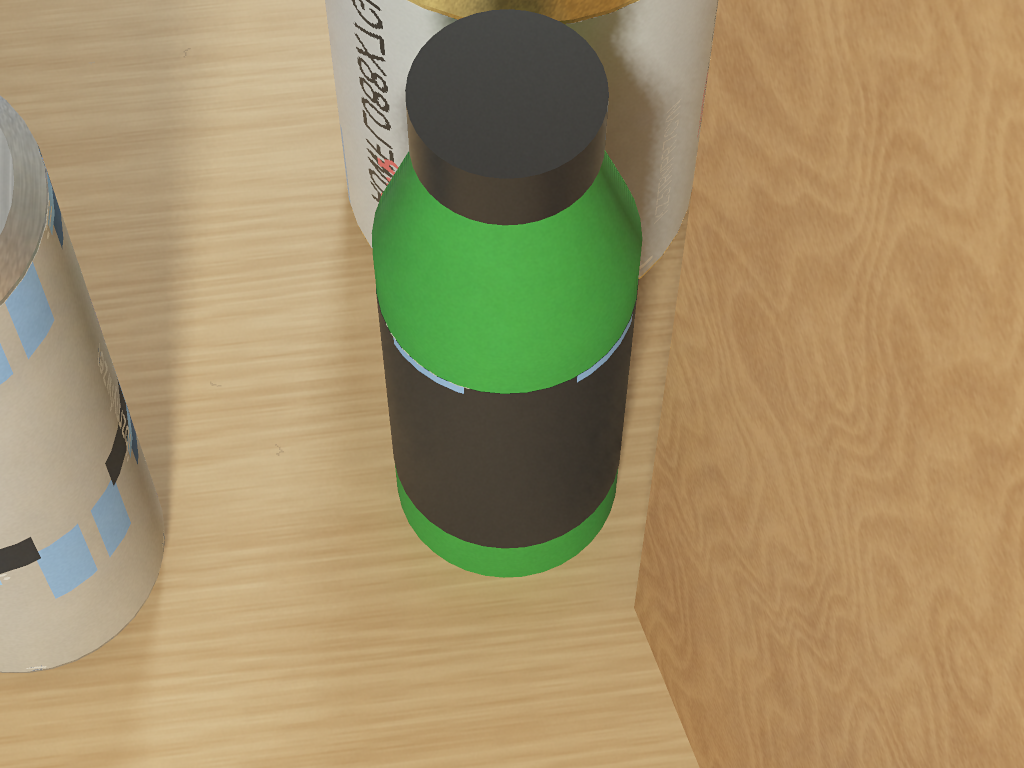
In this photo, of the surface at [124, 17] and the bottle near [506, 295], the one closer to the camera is the bottle near [506, 295].
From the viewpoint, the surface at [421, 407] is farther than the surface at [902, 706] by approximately 0.105 m.
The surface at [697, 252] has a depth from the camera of 0.306 m.
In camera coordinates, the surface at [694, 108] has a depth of 0.428 m.
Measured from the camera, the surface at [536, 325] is 0.351 m away.
